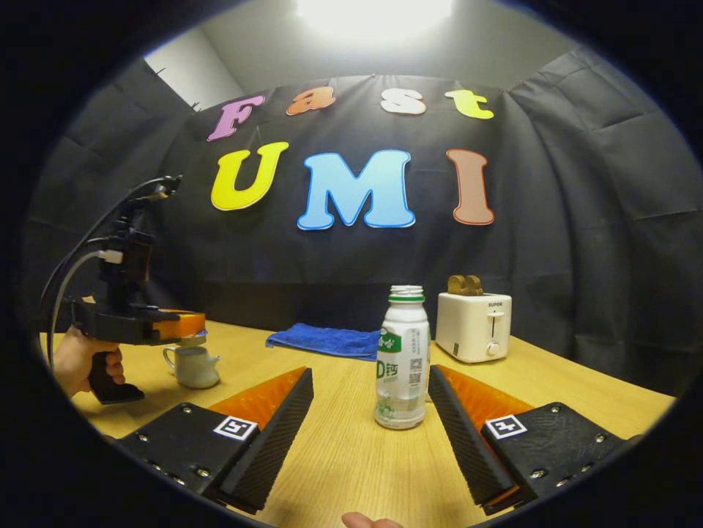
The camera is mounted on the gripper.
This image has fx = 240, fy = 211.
sensor-to-small white teapot located at (193, 367) distance (centimeters): 27.5
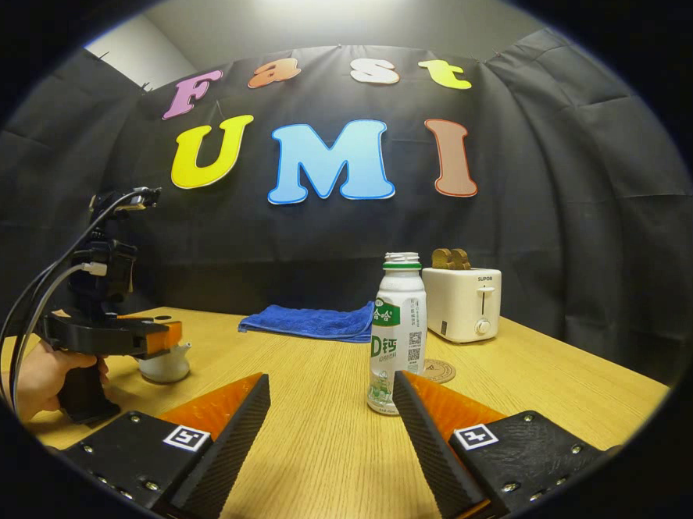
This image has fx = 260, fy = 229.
sensor-to-point (326, 325) distance (centimeters): 55.0
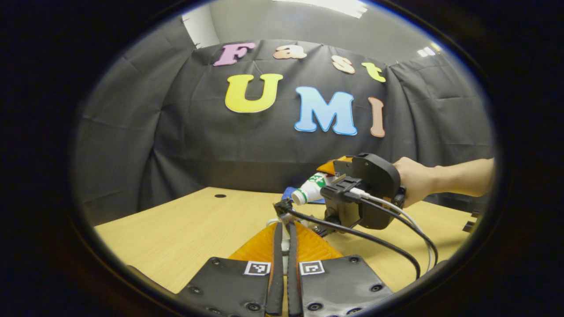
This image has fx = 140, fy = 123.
sensor-to-pale wooden table located at (176, 229) distance (centimeters): 25.7
